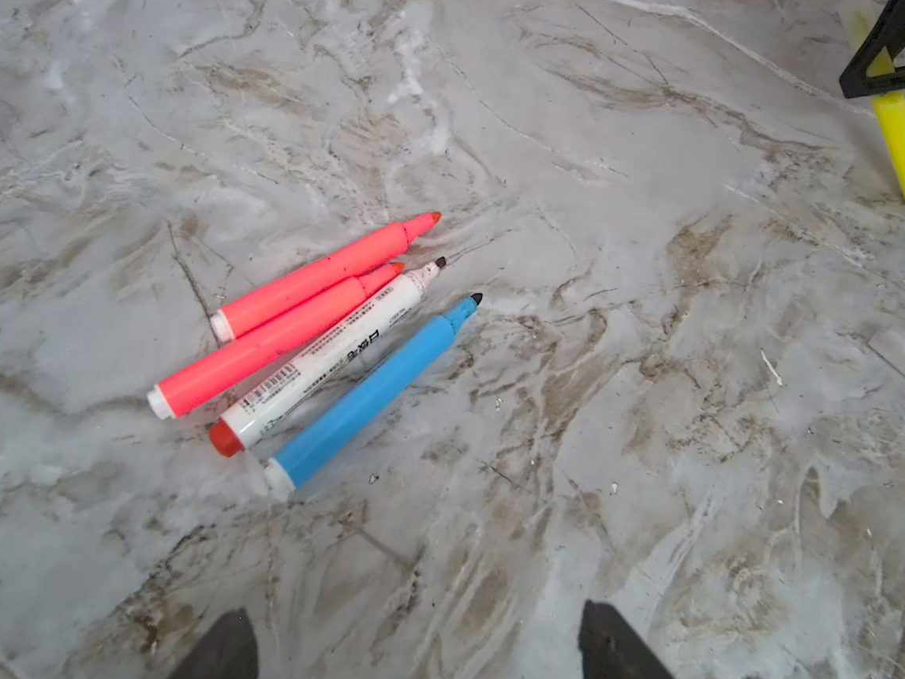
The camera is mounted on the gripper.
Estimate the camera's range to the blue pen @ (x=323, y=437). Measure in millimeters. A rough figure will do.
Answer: About 208 millimeters
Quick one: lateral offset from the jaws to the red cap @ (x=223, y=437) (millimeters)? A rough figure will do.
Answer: 76 millimeters to the left
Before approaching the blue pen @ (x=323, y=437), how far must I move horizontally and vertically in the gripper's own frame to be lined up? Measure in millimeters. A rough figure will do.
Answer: 39 millimeters to the left and 40 millimeters down
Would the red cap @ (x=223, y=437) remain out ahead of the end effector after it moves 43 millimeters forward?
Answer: Yes
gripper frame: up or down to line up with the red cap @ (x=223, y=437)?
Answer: Down
